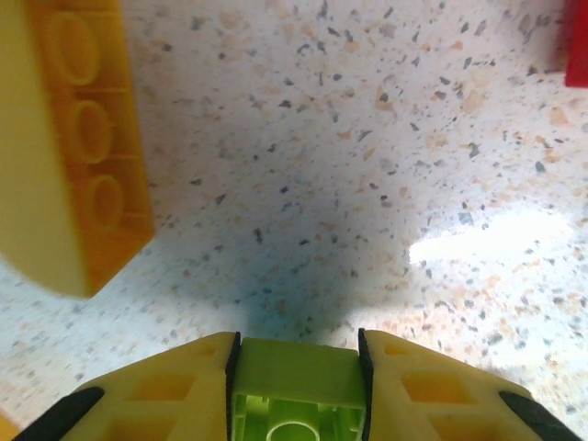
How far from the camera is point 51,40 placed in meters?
0.061

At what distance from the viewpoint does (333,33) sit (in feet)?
0.260

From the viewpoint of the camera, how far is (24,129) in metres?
0.060

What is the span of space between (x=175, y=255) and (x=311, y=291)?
4.1 cm

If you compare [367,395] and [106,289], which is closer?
[367,395]

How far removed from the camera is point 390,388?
6.3cm

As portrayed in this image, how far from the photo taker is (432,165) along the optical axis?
3.49 inches

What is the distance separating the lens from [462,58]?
7.9 cm

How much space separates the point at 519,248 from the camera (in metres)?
0.095

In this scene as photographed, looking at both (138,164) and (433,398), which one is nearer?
(433,398)

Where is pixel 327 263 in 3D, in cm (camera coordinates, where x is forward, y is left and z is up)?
(10.1, -0.9, -1.2)

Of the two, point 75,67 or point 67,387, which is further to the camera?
point 67,387

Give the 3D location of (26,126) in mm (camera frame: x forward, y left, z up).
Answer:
(60, 45, 16)

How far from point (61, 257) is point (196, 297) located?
0.148ft

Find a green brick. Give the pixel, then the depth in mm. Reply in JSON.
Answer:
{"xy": [294, 393], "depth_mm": 78}

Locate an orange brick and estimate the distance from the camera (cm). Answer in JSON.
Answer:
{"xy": [83, 138], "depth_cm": 7.2}

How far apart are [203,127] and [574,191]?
0.094m

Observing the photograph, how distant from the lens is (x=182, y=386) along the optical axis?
69 millimetres

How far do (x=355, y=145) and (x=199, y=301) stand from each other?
0.065 metres
